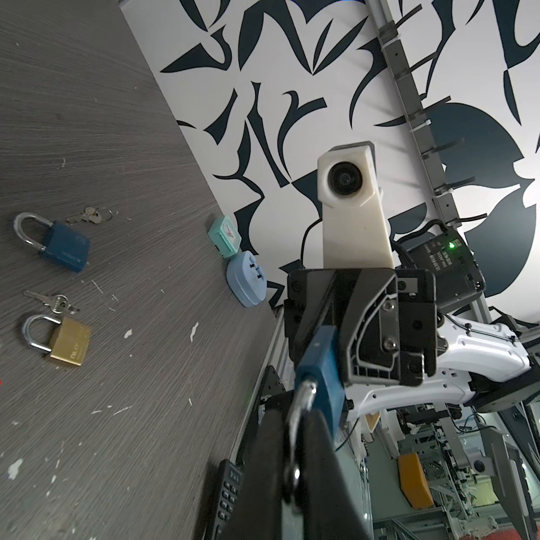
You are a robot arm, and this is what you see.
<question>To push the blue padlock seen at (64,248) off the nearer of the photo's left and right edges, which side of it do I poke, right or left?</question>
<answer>Right</answer>
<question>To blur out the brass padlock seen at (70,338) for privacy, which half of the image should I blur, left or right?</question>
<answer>Left</answer>
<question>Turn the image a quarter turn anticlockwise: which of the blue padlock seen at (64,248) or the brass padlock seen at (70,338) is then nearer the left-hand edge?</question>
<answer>The blue padlock</answer>
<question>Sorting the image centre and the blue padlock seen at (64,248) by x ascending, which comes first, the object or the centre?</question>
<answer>The object</answer>
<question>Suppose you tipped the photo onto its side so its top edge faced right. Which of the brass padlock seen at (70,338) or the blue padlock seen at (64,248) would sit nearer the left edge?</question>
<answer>The brass padlock</answer>
